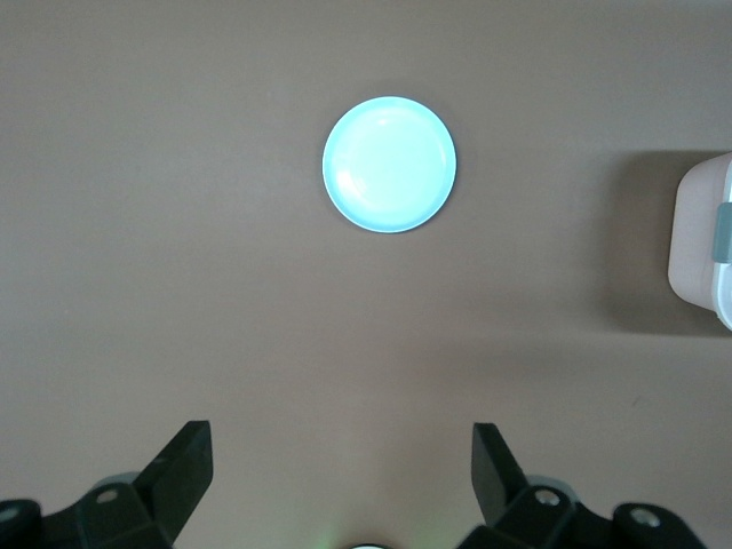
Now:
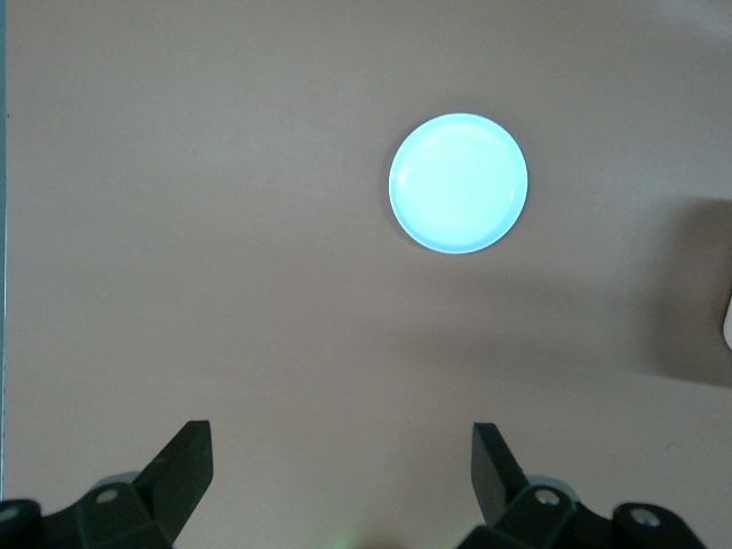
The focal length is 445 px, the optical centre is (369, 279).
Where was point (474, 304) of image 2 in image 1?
[422, 281]
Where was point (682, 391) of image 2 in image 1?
[639, 344]
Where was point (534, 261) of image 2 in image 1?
[475, 231]
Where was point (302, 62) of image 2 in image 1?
[229, 68]
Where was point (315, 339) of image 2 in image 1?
[272, 333]
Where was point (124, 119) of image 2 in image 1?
[68, 142]
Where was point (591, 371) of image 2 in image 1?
[547, 334]
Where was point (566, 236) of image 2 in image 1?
[502, 203]
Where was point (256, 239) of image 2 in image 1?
[205, 242]
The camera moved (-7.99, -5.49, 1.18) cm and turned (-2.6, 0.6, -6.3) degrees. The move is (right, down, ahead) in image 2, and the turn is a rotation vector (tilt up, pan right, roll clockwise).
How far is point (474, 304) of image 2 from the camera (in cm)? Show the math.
Same point in image 1: (422, 281)
Lens distortion: small
Without the rotation = (422, 281) rotated by (2.6, -0.6, 6.3) degrees = (418, 266)
Parallax in x = 418 - 474 = -56 px
Pixels from centre = 418 - 369 = 49 px
Depth = (focal length * move right - pixels from centre * move ahead) / parallax = (445 * (-7.99) - 49 * 1.18) / (-56) = (-3555.55 - 57.82) / (-56) = -3613.37 / (-56) = 64.5 cm
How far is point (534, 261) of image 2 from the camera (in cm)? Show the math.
Same point in image 1: (475, 231)
Lens distortion: small
Without the rotation = (475, 231) rotated by (2.6, -0.6, 6.3) degrees = (476, 222)
Parallax in x = 476 - 534 = -58 px
Pixels from centre = 476 - 369 = 107 px
Depth = (focal length * move right - pixels from centre * move ahead) / parallax = (445 * (-7.99) - 107 * 1.18) / (-58) = (-3555.55 - 126.26) / (-58) = -3681.81 / (-58) = 63.5 cm
